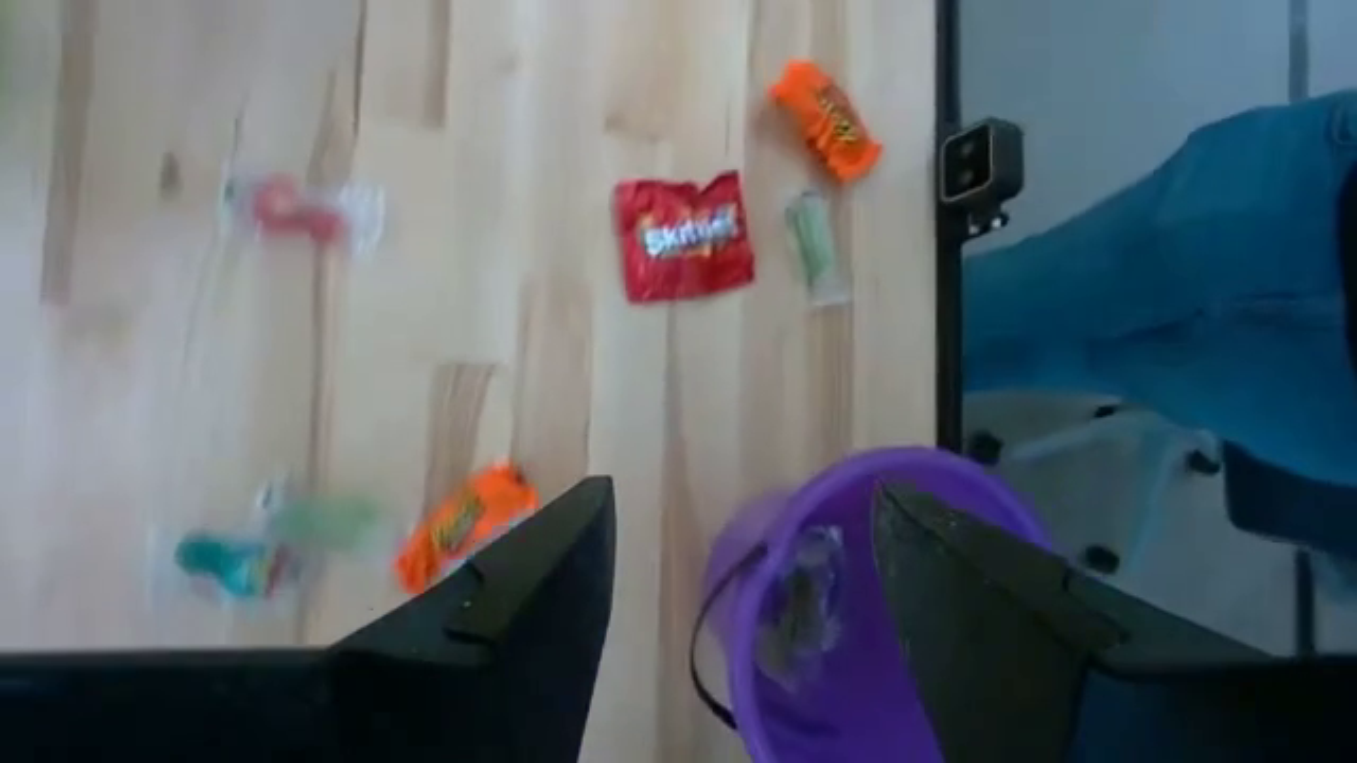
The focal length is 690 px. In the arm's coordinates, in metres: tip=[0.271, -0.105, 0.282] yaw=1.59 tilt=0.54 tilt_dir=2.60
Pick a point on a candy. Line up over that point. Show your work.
Candy: at (681, 221)
Where the gripper would land: (548, 472)
Gap right in the image ≈ 0.071 m
Gap up in the image ≈ 0.144 m
Image right, in the arm's axes = (cos(yaw), sin(yaw)) = (cos(1.59), sin(1.59)) = (-0.019, 1.000)
Image up, in the arm's axes = (-sin(yaw), cos(yaw)) = (-1.000, -0.019)
Move = gap right × image right + gap up × image up = 0.071 × (-0.019, 1.000) + 0.144 × (-1.000, -0.019) = (-0.145, 0.068) m
New position = tip + move = (0.271, -0.105) + (-0.145, 0.068) = (0.126, -0.037) m
Distance to move = √((-0.145)² + 0.068²) = 0.160 m
Lined up to begin with (within 0.02 m)? 0.160 ≥ 0.02, so no
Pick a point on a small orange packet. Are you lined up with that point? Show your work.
Small orange packet: at (808, 94)
Where the gripper would land: (548, 472)
Gap right in the image ≈ 0.149 m
Gap up in the image ≈ 0.230 m
Image right, in the arm's axes = (cos(yaw), sin(yaw)) = (cos(1.59), sin(1.59)) = (-0.019, 1.000)
Image up, in the arm's axes = (-sin(yaw), cos(yaw)) = (-1.000, -0.019)
Move = gap right × image right + gap up × image up = 0.149 × (-0.019, 1.000) + 0.230 × (-1.000, -0.019) = (-0.233, 0.145) m
New position = tip + move = (0.271, -0.105) + (-0.233, 0.145) = (0.038, 0.040) m
Distance to move = √((-0.233)² + 0.145²) = 0.274 m
Lined up (within 0.02 m)? 0.274 ≥ 0.02, so no
